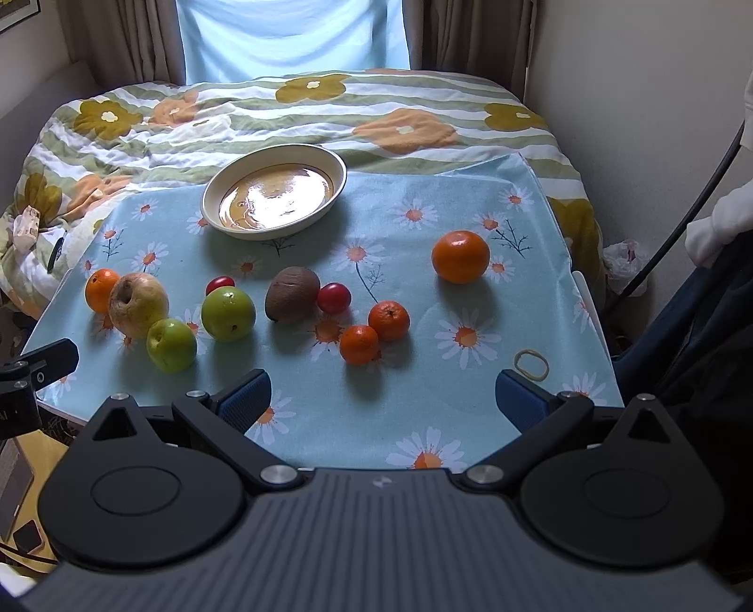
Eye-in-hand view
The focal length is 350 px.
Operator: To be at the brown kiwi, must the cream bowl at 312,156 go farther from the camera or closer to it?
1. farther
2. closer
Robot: 2
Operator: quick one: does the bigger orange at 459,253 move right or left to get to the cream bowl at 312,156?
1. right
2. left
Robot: 2
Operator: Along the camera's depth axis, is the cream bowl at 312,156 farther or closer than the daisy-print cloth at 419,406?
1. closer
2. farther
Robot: 2
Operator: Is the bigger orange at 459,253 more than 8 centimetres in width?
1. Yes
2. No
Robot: 2
